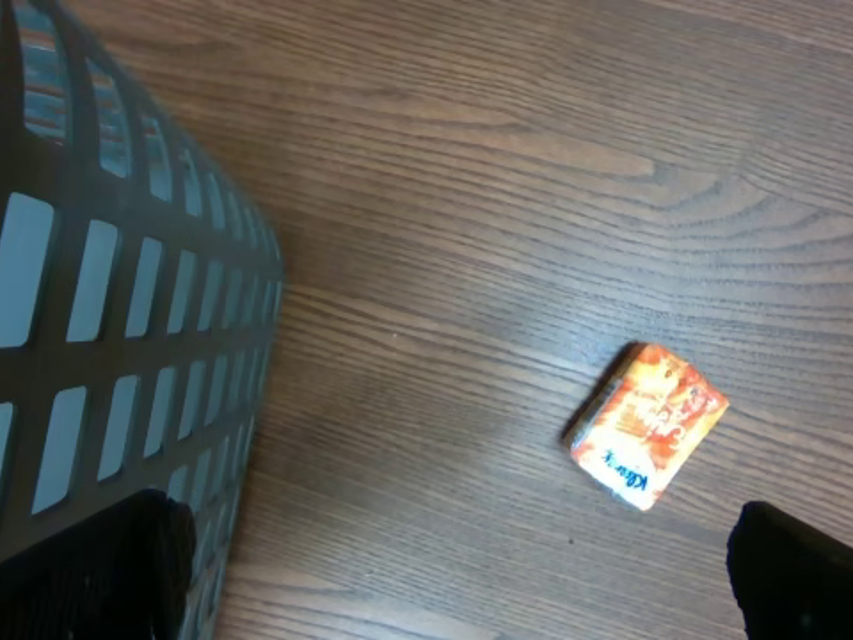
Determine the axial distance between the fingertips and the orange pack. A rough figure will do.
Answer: 182 mm
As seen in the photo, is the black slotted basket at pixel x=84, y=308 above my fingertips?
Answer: yes
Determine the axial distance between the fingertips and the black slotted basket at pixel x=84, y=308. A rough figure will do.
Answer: 38 mm
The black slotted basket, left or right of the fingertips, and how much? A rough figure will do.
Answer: left by 77 mm
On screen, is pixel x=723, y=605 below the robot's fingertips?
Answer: yes
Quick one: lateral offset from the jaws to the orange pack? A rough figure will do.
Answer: right by 106 mm
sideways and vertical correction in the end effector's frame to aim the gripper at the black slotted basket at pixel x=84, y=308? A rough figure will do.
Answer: left by 77 mm and up by 22 mm
